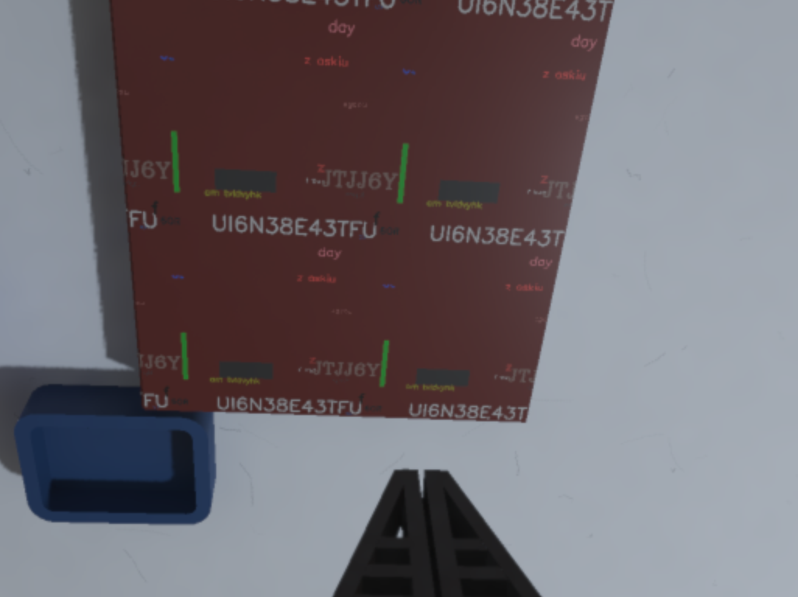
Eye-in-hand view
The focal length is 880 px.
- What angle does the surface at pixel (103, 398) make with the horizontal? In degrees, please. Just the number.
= 90
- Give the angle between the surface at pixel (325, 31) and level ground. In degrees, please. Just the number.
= 0
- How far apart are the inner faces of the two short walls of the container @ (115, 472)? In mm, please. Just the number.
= 62
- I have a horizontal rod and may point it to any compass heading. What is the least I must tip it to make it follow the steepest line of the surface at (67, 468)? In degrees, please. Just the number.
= 0
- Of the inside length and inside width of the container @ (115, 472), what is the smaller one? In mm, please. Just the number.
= 43
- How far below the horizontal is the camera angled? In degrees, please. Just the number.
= 62
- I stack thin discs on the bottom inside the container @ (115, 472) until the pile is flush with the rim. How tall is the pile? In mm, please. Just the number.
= 15
